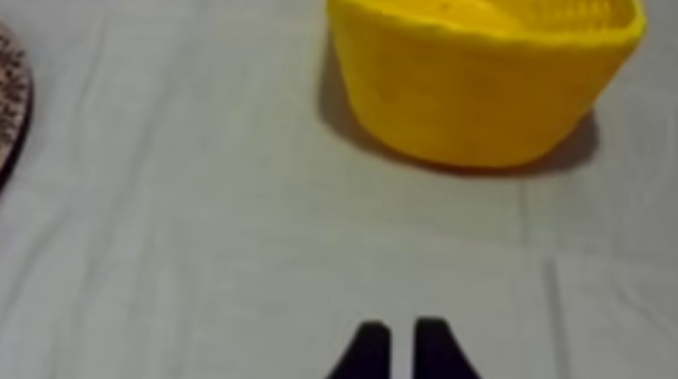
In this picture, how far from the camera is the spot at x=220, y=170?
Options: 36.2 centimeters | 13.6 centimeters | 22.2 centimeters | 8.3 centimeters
36.2 centimeters
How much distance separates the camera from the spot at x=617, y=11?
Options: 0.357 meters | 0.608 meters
0.357 meters
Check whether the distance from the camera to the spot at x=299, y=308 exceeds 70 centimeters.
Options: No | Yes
No
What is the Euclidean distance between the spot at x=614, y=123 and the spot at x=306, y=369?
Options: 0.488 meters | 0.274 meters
0.274 meters
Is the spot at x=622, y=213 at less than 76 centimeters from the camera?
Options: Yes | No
Yes
